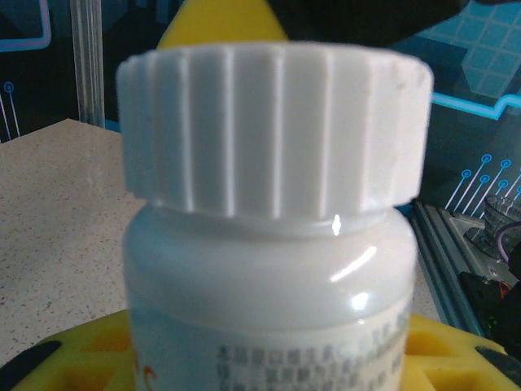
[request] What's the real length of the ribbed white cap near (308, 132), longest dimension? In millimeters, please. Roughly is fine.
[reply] 55
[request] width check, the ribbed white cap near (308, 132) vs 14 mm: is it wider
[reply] yes
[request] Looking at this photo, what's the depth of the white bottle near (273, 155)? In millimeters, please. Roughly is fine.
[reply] 47
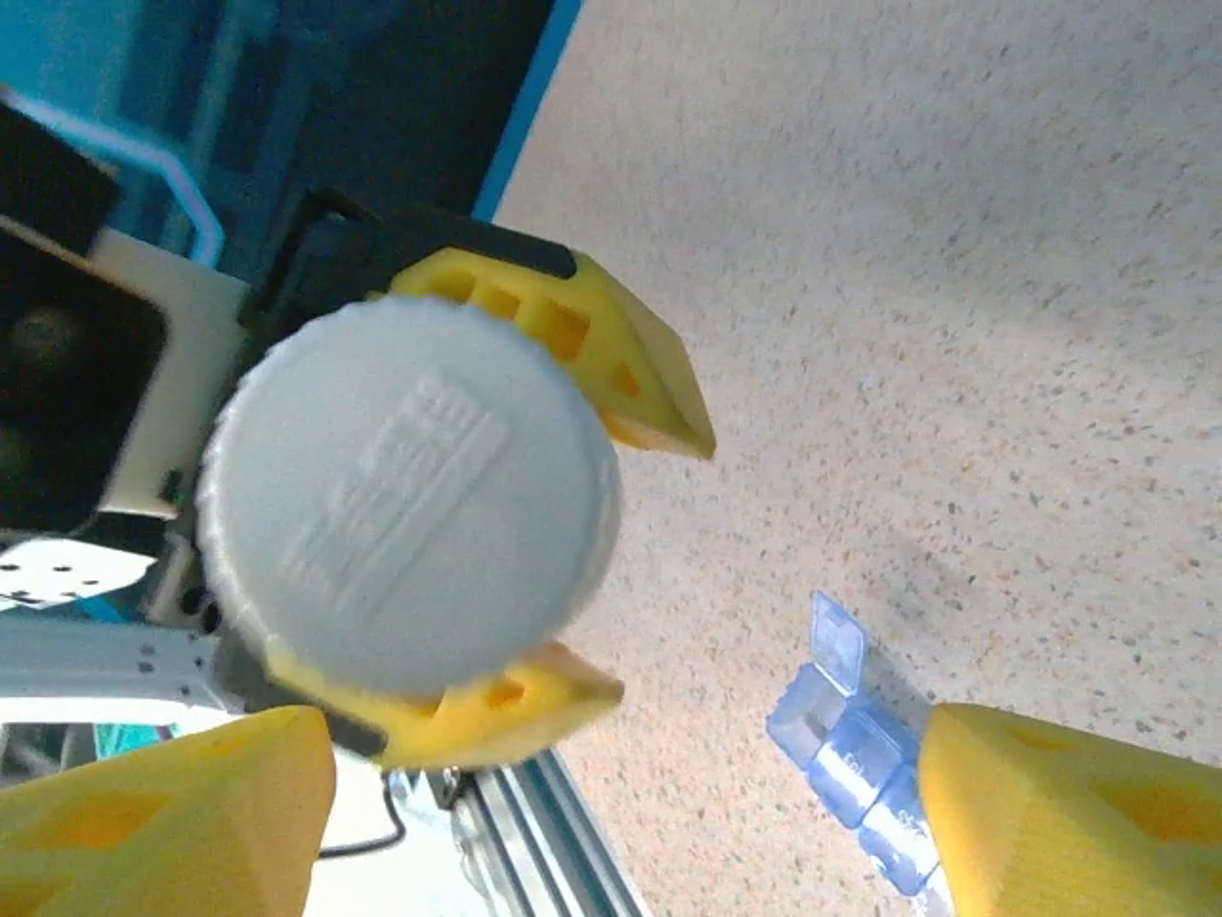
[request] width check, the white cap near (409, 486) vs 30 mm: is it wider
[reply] yes
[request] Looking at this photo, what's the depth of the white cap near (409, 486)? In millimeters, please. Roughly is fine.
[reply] 73
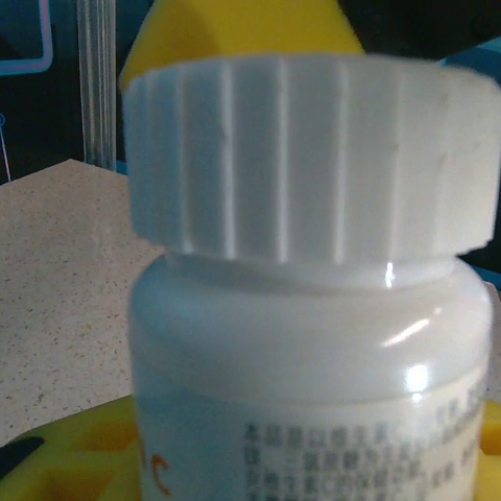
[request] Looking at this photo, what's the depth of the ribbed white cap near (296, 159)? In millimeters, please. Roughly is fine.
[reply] 46
